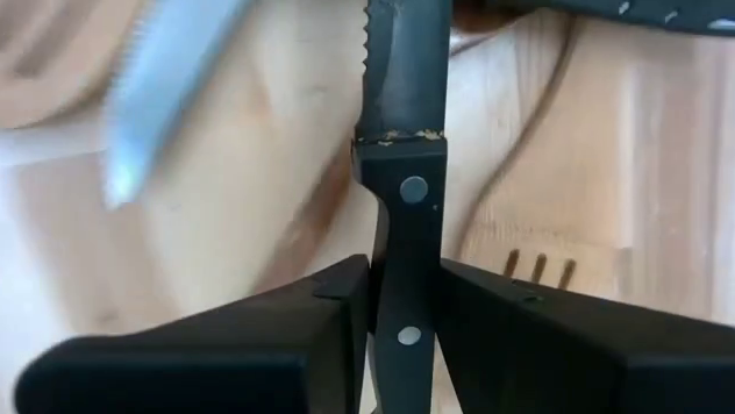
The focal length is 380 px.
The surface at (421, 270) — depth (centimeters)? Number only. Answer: 8.9
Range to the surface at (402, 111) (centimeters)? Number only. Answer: 8.2
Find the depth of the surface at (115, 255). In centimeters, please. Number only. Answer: 13.8
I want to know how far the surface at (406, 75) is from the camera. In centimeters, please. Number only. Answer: 8.0
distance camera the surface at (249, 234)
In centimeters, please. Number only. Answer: 14.1
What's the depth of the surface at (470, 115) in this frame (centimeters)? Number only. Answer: 13.8
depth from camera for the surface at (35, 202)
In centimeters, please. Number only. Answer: 13.2
